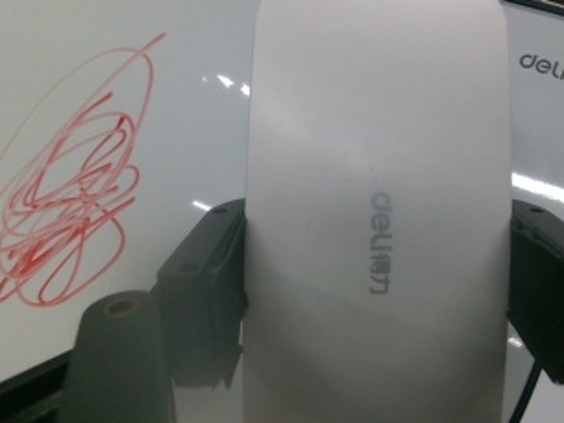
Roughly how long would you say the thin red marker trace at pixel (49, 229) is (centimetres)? Roughly 11 centimetres
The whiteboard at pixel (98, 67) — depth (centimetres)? Roughly 18 centimetres
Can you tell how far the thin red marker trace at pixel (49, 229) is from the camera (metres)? Roughly 0.18 metres
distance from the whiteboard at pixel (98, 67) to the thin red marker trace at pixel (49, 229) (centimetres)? Roughly 8 centimetres
